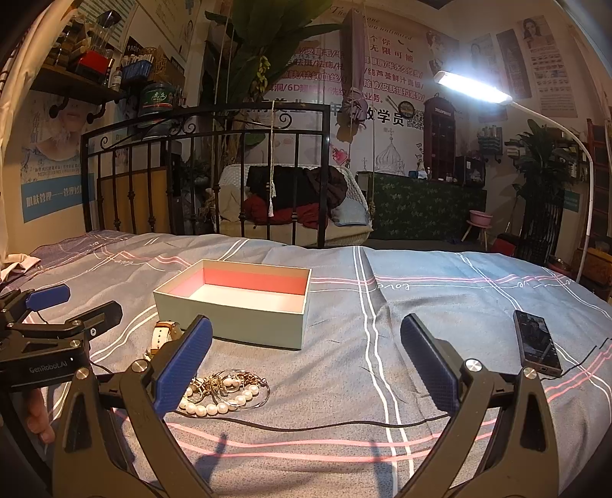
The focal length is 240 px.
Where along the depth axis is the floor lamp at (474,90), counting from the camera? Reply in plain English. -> About 33.8 centimeters.
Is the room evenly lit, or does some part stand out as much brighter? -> Uneven; the lamp at upper right is glaringly bright.
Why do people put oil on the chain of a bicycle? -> Oil reduces friction and wear and helps keep the chain from rusting.
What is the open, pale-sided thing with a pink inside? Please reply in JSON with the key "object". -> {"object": "box"}
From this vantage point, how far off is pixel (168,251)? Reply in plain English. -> 51.6 centimeters or so.
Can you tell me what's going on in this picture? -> Gripper jaws reach over a bed with a patterned cover, where an open box, some jewelry, a watch and a phone are lying, in a room with plants and posters on the walls.
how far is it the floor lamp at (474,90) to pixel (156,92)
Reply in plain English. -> About 162.9 centimeters apart.
